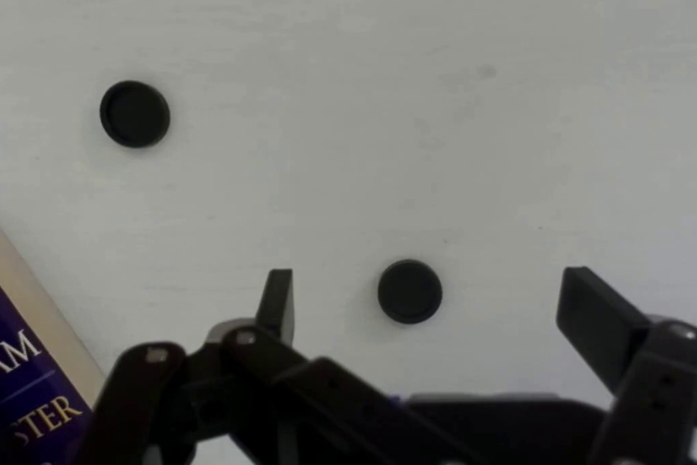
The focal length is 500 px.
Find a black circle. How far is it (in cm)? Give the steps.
Pixel: (135, 113)
Opposite edges: (100, 114), (169, 114)
Apparent size = 169 - 100 = 69 px
Actual size ~ 3.2 cm
Depth = focal length * actual size / apparent size = 500 * 3.2 / 69 = 23.2 cm
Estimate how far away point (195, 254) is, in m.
0.254
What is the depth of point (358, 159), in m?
0.243
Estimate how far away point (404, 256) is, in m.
0.250
